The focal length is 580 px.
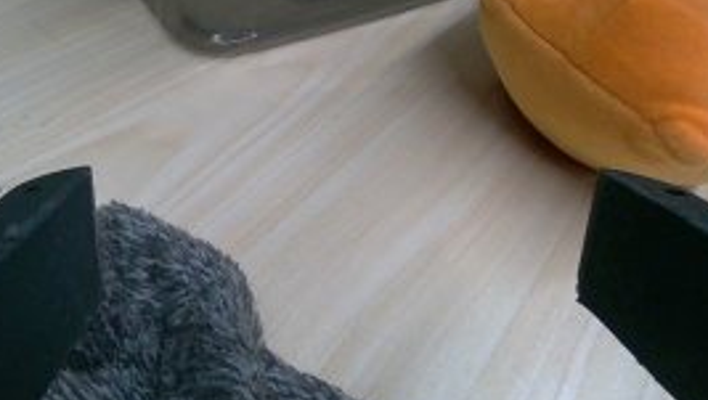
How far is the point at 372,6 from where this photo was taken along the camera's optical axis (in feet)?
0.945

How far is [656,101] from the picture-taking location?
0.201 metres

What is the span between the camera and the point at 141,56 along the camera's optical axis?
0.784ft

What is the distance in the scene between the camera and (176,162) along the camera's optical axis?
20.9cm

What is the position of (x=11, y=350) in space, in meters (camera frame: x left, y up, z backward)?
(0.041, -0.018, -0.066)

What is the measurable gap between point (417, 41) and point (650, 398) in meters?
0.184

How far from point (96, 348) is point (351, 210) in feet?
0.352

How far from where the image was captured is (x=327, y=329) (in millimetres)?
186

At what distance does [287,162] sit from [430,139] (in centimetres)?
6.7

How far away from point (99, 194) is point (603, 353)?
7.10 inches

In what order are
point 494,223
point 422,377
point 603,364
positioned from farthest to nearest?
point 494,223 > point 603,364 > point 422,377

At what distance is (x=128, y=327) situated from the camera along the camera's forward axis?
14.2 centimetres

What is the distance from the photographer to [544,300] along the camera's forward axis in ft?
0.708

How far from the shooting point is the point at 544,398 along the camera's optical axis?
192mm

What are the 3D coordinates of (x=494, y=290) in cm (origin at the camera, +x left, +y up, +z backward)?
(-4.9, -3.1, -21.3)

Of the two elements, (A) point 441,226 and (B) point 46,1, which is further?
(B) point 46,1

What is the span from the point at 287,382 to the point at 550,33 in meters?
0.154

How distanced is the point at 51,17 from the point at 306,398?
201 mm

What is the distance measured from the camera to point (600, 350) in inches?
8.20

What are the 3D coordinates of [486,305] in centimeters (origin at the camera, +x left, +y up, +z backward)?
(-4.5, -3.6, -20.7)

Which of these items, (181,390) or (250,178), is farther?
(250,178)

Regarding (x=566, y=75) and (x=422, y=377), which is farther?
(x=566, y=75)

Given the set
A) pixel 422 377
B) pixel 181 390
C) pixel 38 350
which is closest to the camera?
pixel 38 350
